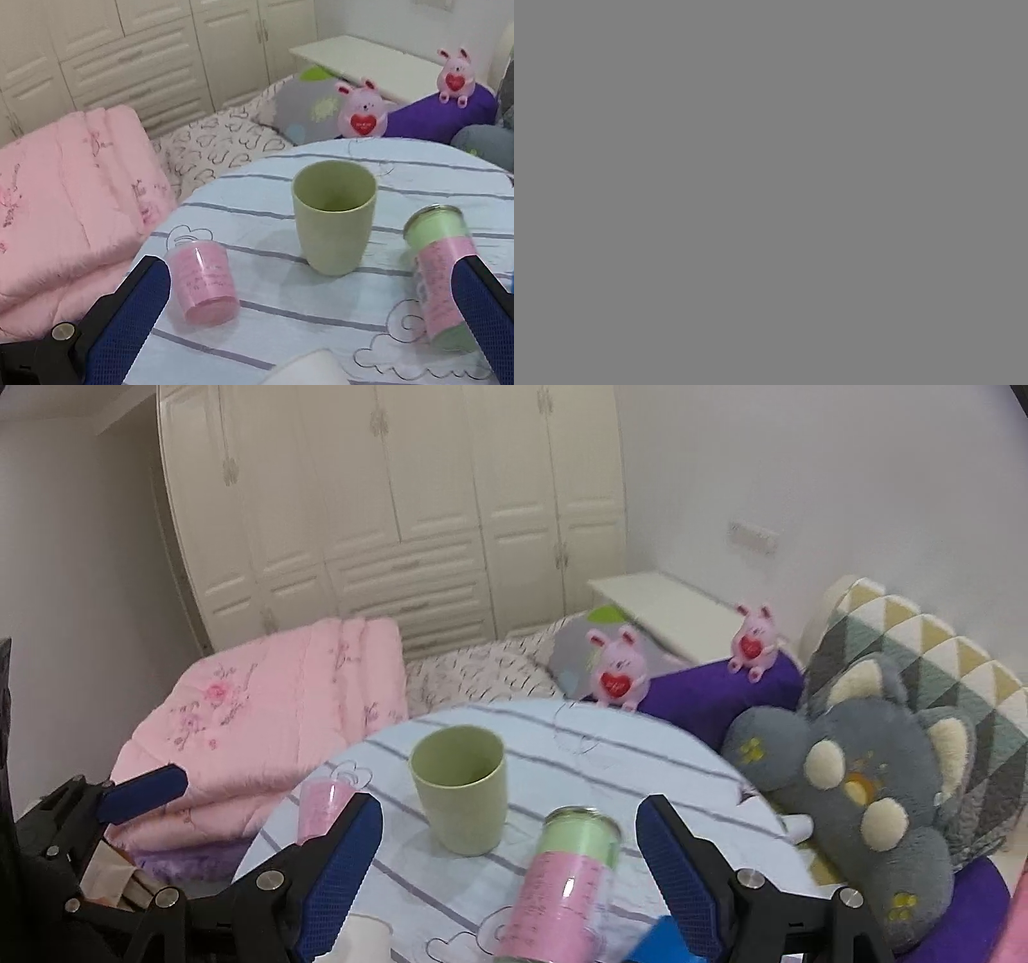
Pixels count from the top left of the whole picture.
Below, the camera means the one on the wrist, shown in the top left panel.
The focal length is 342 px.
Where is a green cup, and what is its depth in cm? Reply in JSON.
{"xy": [333, 218], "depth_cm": 28.1}
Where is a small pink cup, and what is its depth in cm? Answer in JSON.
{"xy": [202, 283], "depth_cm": 28.5}
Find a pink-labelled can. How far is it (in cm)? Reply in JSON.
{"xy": [438, 273], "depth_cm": 26.3}
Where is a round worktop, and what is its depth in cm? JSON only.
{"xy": [509, 195], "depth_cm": 39.9}
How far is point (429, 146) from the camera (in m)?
0.509
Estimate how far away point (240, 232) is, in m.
0.401
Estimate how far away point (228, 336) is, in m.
0.289
